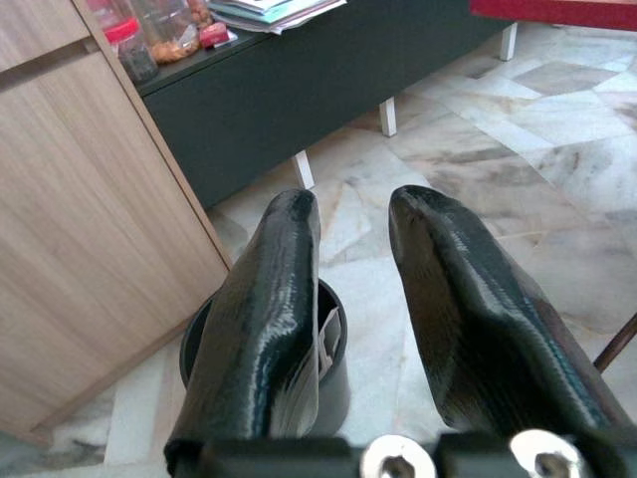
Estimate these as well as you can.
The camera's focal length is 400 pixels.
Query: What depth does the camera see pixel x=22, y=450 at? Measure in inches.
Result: 36.5 inches from the camera.
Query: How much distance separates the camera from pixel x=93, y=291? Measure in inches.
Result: 31.0 inches from the camera.
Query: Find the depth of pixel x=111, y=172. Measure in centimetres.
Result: It's roughly 70.0 centimetres from the lens.
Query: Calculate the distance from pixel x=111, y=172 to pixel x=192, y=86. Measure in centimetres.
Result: I get 28.4 centimetres.
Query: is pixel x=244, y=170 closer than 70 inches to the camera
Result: yes
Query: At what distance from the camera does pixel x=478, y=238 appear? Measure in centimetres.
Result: Looks like 6.8 centimetres.
